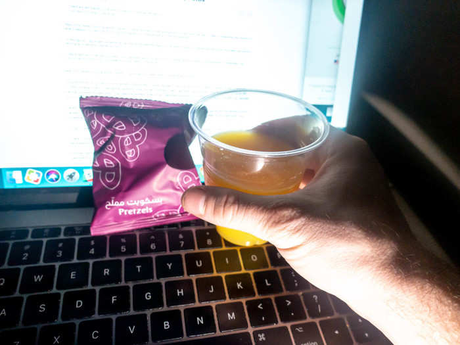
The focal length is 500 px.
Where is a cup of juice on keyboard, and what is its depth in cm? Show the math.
Pixel: (255, 144)
Edge pixels: (216, 227), (288, 96)
Apparent span = sqrt((288 - 216)^2 + (227 - 96)^2) = 149 px
Real span: about 7.8 cm
Distance from the camera = focal length * real span / apparent span = 500 * 7.8 / 149 = 26.2 cm
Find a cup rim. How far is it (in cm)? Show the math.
Pixel: (254, 152)
Edge pixels: (188, 116), (328, 132)
Apparent span = sqrt((328 - 188)^2 + (132 - 116)^2) = 141 px
Real span: about 6.5 cm
Distance from the camera = focal length * real span / apparent span = 500 * 6.5 / 141 = 23.0 cm
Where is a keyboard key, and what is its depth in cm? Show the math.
Pixel: (41, 309)
Edge pixels: (22, 320), (60, 298)
Apparent span = sqrt((60 - 22)^2 + (320 - 298)^2) = 44 px
Real span: about 2.0 cm
Distance from the camera = focal length * real span / apparent span = 500 * 2.0 / 44 = 22.7 cm
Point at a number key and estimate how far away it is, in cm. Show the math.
Pixel: (25, 252)
Edge pixels: (8, 259), (43, 245)
Apparent span = sqrt((43 - 8)^2 + (259 - 245)^2) = 38 px
Real span: about 1.9 cm
Distance from the camera = focal length * real span / apparent span = 500 * 1.9 / 38 = 25.0 cm
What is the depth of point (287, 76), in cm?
29.5
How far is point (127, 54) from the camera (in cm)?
27.2
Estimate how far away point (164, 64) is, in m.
0.28
